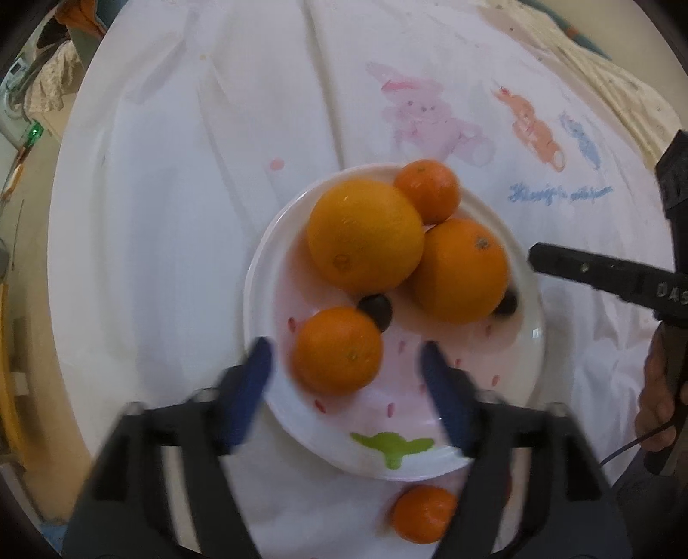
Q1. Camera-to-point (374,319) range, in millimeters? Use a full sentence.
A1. Relative to the camera, point (374,319) sits at a depth of 146 mm.

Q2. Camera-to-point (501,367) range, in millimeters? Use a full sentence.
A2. Relative to the camera, point (501,367) sits at a depth of 155 mm.

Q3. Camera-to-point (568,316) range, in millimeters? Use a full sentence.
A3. Relative to the camera, point (568,316) sits at a depth of 176 mm.

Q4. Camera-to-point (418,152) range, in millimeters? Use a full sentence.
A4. Relative to the camera, point (418,152) sits at a depth of 198 mm.

